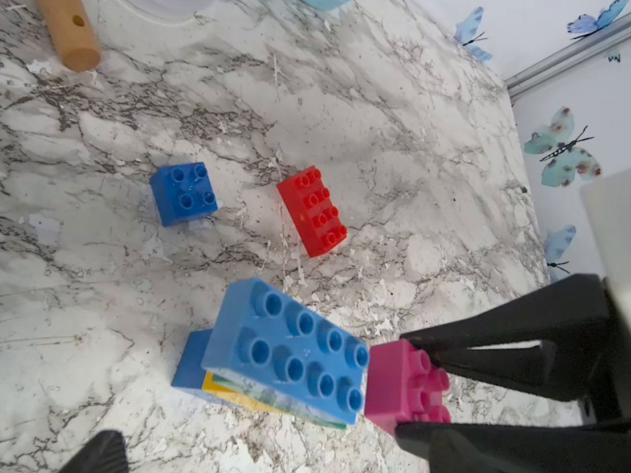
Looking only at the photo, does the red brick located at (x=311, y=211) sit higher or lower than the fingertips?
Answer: In the photo, the red brick located at (x=311, y=211) appears higher than the fingertips.
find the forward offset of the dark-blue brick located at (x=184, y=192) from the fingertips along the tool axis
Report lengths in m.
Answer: Looks like 0.159 metres.
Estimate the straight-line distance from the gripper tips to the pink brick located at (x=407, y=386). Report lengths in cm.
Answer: My estimate: 6.5 centimetres.
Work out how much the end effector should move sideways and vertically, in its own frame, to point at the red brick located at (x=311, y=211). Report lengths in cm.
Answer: The gripper should go 3.0 centimetres right and 4.0 centimetres down.
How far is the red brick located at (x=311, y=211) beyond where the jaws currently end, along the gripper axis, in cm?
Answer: 21.9 centimetres or so.
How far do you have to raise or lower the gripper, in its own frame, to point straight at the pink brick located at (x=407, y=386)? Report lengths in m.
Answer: It's 0.023 metres down.
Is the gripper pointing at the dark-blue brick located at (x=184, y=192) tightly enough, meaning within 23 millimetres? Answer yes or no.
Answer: no
